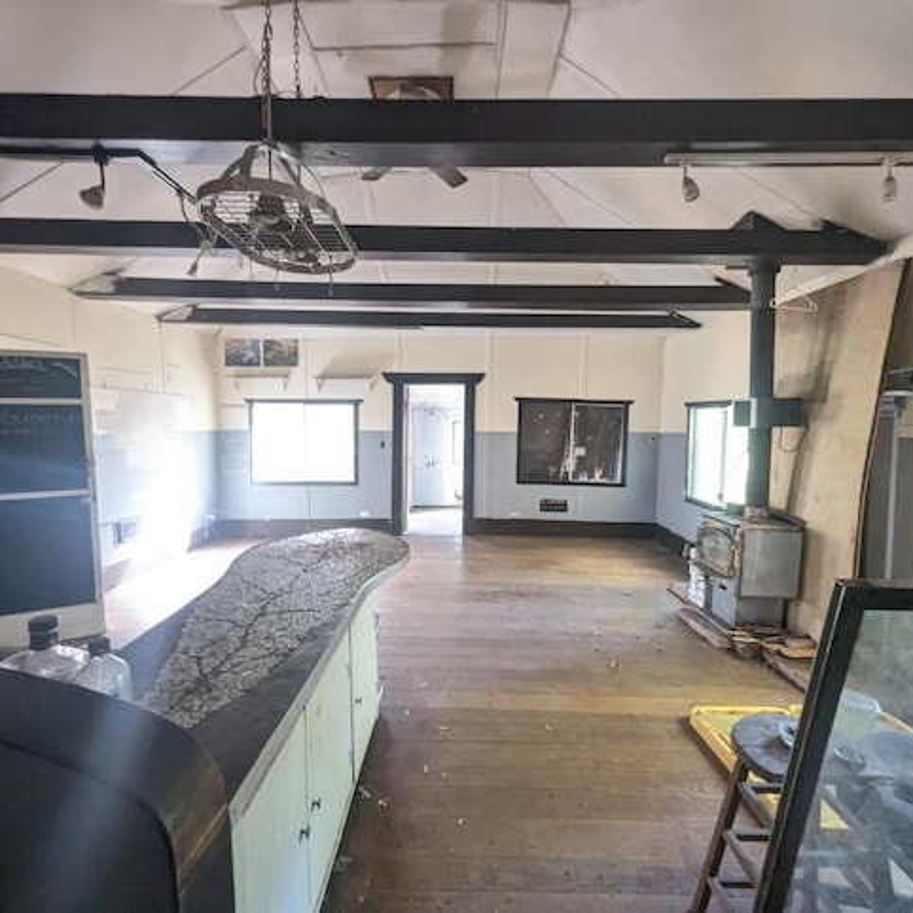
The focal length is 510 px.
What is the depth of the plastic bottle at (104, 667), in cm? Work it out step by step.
Endpoints: (75, 676), (133, 698)
Real size: about 13.1 cm
Apparent size = sqrt((133 - 75)^2 + (698 - 676)^2) = 62 px
Distance from the camera = focal length * real size / apparent size = 510 * 13.1 / 62 = 107.8 cm
